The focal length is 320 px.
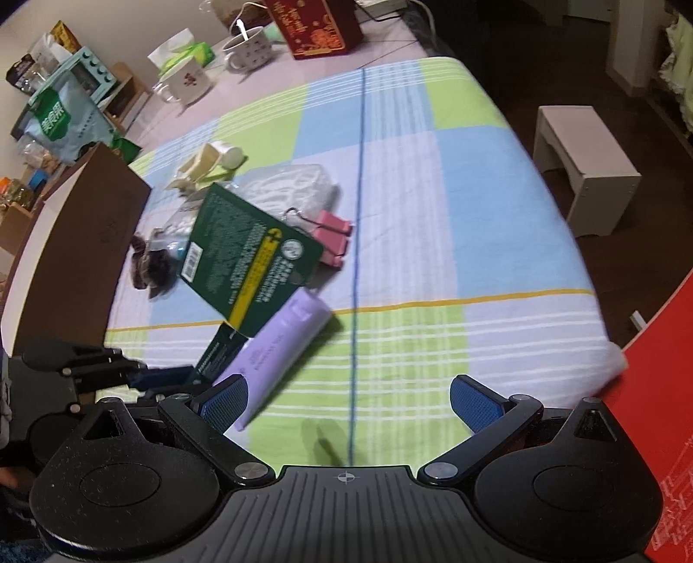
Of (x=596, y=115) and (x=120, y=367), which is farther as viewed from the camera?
(x=596, y=115)

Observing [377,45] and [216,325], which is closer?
[216,325]

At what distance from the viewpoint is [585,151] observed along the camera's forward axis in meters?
0.656

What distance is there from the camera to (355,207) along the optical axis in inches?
10.22

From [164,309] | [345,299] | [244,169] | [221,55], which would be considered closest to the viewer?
[345,299]

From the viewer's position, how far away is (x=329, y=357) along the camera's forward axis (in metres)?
0.217

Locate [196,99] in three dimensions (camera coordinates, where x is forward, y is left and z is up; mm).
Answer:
(513, 303, 404)

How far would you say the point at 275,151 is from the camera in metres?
0.327

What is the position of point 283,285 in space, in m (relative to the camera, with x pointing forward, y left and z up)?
(0.227, 0.044, 0.010)

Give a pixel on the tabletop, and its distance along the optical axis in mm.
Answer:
(497, 242), 210 mm

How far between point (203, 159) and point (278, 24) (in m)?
0.295

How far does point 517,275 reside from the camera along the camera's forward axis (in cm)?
19.7

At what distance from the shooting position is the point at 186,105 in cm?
52.1

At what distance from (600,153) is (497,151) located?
0.772 meters

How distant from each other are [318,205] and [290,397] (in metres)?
0.149

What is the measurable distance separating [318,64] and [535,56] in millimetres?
1870

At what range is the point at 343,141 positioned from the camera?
0.298m

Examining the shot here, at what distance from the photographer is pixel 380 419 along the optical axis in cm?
19.0
